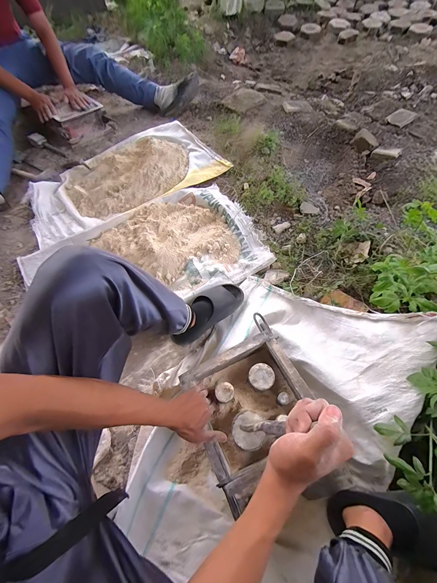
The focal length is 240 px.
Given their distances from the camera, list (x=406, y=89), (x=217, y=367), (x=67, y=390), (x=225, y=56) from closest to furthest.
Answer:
(x=67, y=390) < (x=217, y=367) < (x=406, y=89) < (x=225, y=56)

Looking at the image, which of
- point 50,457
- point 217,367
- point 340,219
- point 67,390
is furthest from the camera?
point 340,219

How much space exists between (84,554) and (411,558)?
575 mm

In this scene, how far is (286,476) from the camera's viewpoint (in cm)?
24.3

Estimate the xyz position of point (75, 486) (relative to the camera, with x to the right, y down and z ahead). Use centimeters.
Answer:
(-20.1, 27.3, 34.3)

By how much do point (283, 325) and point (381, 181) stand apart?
30.70 inches

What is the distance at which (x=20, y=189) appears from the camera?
1.14m

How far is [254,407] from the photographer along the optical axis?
570 millimetres

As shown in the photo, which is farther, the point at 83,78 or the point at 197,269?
the point at 83,78

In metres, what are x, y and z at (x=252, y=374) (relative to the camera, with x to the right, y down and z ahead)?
(0.077, 0.191, 0.560)

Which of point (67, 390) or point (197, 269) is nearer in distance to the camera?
point (67, 390)

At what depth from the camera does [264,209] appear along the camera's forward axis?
97.5 centimetres

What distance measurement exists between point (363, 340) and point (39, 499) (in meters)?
0.64

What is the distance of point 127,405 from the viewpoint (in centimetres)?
33.1

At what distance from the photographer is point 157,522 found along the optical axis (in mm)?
531

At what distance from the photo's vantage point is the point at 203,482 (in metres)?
0.57

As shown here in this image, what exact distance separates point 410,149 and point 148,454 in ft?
4.86

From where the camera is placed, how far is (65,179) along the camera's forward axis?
109.2cm

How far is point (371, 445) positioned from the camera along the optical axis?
52.7 cm

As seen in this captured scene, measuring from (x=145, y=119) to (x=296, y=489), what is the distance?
1657 millimetres

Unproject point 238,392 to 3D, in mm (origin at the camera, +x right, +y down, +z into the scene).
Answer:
(49, 240, 581)

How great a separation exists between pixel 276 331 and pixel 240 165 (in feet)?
2.65
